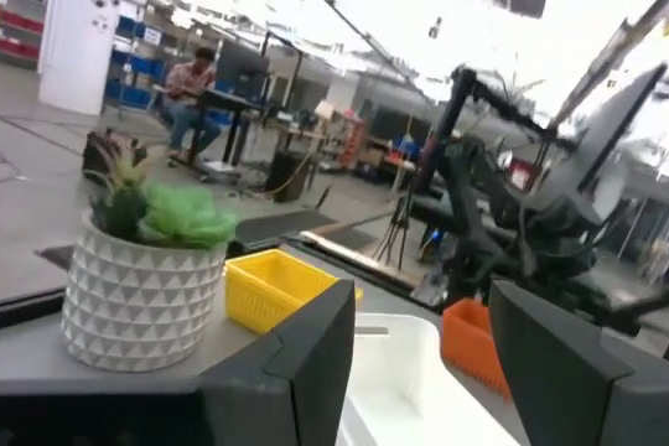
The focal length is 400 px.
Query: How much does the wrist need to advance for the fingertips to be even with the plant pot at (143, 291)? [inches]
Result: 8.4 inches
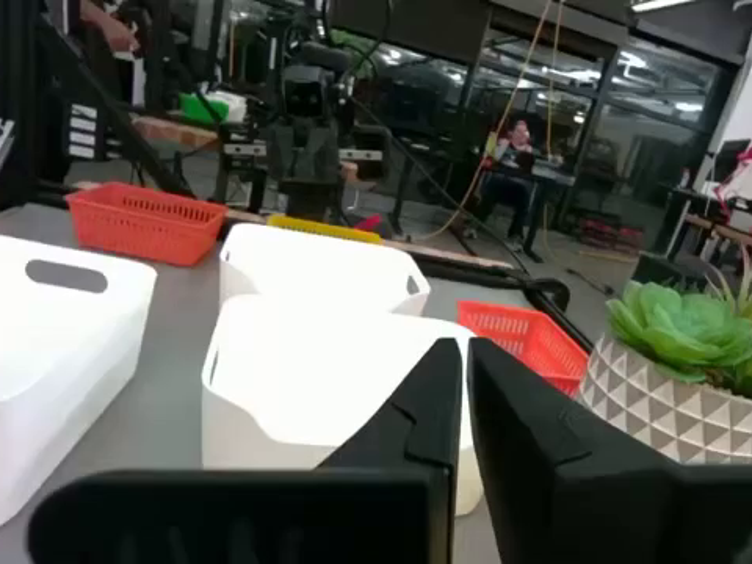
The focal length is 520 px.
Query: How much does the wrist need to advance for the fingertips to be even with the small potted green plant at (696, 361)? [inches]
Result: 7.0 inches
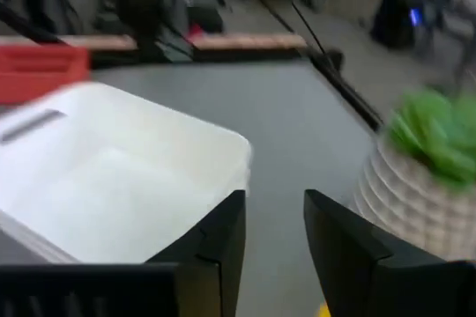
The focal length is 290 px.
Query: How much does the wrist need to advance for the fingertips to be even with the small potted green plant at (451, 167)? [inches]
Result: 3.9 inches
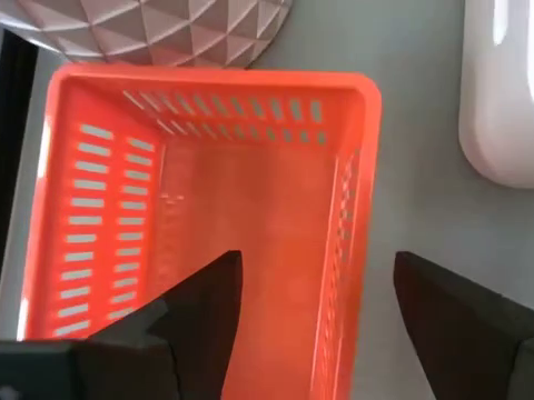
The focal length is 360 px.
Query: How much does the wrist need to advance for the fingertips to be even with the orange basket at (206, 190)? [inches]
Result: 2.7 inches
